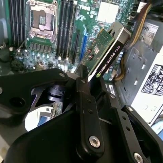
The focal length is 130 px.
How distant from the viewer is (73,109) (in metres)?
0.093

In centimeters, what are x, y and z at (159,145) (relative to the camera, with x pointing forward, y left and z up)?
(8.1, -4.9, -4.0)

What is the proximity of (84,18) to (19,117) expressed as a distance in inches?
12.88

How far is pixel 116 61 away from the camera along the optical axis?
0.392 m

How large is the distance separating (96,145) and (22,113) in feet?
0.123

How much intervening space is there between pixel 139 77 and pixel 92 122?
23.8 cm

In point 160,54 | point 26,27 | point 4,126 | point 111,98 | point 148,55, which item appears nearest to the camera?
point 4,126

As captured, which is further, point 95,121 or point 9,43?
point 9,43

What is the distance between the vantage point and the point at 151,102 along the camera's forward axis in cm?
28.5

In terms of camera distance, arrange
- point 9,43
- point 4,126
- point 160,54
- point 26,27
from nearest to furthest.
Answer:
point 4,126
point 160,54
point 26,27
point 9,43

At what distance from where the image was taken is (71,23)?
0.343 m

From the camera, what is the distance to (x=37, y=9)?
1.075ft

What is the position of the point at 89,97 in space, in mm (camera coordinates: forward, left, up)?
(99, -6, -12)

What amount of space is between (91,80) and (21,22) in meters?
0.304

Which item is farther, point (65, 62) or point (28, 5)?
point (65, 62)

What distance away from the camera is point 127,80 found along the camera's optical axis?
33.8 cm

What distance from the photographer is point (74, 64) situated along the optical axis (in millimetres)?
403

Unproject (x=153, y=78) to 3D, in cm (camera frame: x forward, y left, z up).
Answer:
(25.6, -14.0, 0.6)

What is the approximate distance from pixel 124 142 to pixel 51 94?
0.065 meters

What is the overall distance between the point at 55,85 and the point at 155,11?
1.067 ft

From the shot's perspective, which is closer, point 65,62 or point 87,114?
point 87,114

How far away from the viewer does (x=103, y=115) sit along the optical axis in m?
0.107

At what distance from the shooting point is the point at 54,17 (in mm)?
336
